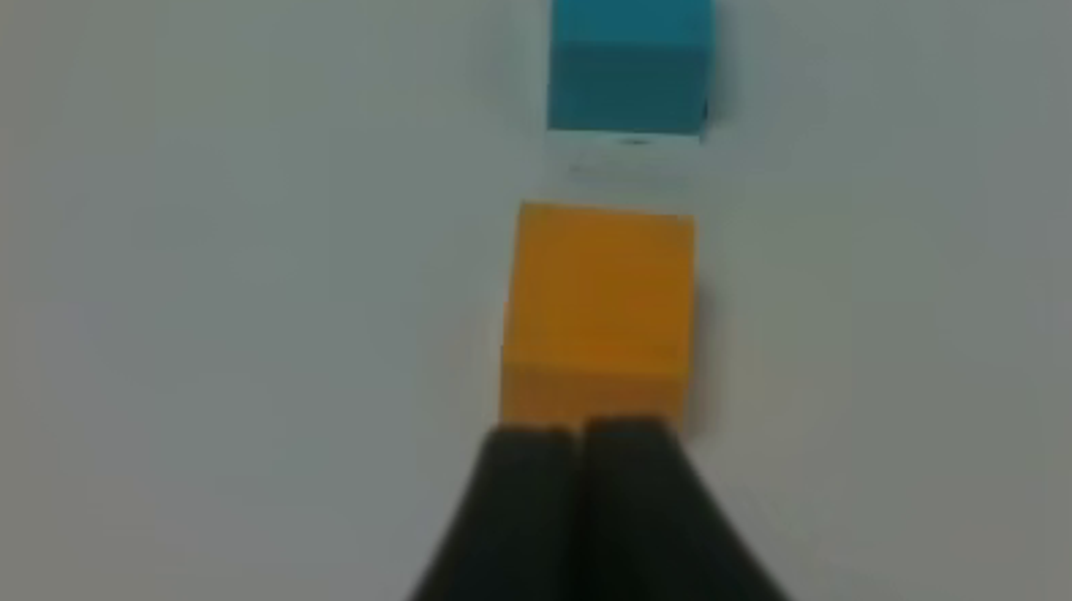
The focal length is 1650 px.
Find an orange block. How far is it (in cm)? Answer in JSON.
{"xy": [602, 289], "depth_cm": 36.3}
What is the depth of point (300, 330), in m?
0.394
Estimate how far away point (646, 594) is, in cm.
9.1
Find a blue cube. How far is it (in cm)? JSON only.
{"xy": [632, 4], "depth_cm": 41.1}
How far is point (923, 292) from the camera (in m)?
0.407
